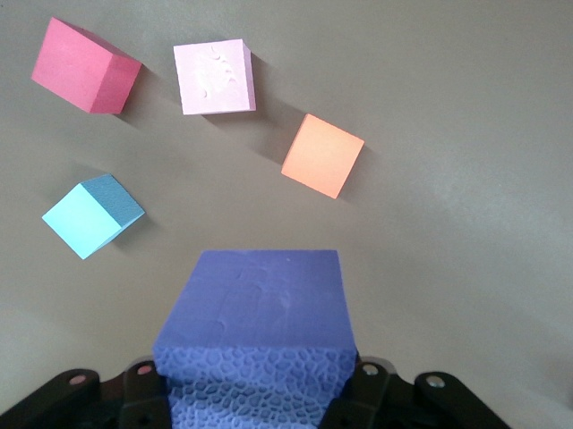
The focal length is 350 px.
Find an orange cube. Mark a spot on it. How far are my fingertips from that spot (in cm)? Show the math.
Where the fingertips would meet: at (267, 349), depth ≈ 16.4 cm
Orange cube: at (323, 152), depth ≈ 32.9 cm
Ahead = object depth − fingertip depth = 32.9 − 16.4 = 16.5 cm
Right of the fingertips ≈ 4.3 cm
Down from the fingertips ≈ -12.5 cm
Distance = √(ahead² + right² + down²) = √(16.5² + 4.3² + (-12.5)²) = 21.1 cm
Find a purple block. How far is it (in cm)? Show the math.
Position in the image: (255, 349)
Edges: (157, 339), (353, 339)
Size in the image = 353 − 157 = 196 px
True size ≈ 5.8 cm
Depth = focal length × true size ÷ size in the image = 350 × 5.8 ÷ 196 = 10.4 cm
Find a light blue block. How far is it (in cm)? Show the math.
Position in the image: (98, 209)
Edges: (64, 240), (123, 187)
Size in the image = √((123 − 64)² + (240 − 187)²) = 79 px
True size ≈ 8.2 cm
Depth = focal length × true size ÷ size in the image = 350 × 8.2 ÷ 79 = 36.3 cm
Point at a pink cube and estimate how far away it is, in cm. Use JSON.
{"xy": [81, 67], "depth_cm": 31.3}
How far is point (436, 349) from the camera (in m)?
0.461
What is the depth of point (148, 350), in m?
0.468
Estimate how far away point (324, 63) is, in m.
0.361
